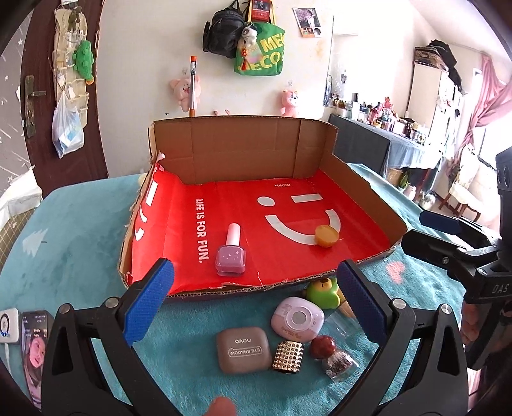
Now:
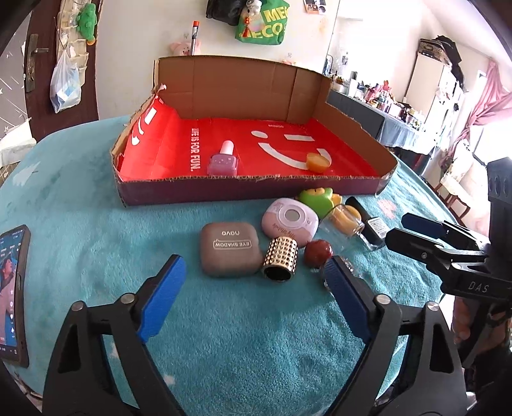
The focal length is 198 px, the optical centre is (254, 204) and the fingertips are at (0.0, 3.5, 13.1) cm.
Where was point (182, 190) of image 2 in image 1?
[194, 297]
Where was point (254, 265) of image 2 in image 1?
[265, 366]
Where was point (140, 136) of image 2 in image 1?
[144, 225]
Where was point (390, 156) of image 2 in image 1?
[400, 222]
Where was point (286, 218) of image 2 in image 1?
[293, 321]
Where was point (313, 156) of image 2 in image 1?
[321, 229]
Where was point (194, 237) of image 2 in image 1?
[210, 338]
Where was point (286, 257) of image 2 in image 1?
[292, 360]
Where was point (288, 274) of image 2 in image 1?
[294, 372]
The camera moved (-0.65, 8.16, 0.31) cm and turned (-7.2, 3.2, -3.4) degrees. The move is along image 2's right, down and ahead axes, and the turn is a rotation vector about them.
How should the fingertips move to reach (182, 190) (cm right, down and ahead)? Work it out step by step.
Match in image 1: (194, 297)
Lens distortion: too large to triangulate
Estimated depth ~ 17.9 cm
Right of the camera ~ -6.8 cm
Down from the camera ~ -1.3 cm
Offset = (right, down, depth) - fingertips = (-6.8, -1.3, 17.9) - (0.0, 3.5, 13.1) = (-6.8, -4.8, 4.8) cm
Between the fingers? no
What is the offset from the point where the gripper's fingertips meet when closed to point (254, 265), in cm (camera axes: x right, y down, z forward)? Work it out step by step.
Match in image 1: (265, 366)
Lens distortion: too large to triangulate
Estimated depth ~ 14.7 cm
Right of the camera ~ 0.1 cm
Down from the camera ~ 4.7 cm
Offset = (right, down, depth) - fingertips = (0.1, 4.7, 14.7) - (0.0, 3.5, 13.1) = (0.1, 1.2, 1.6) cm
Between the fingers? maybe
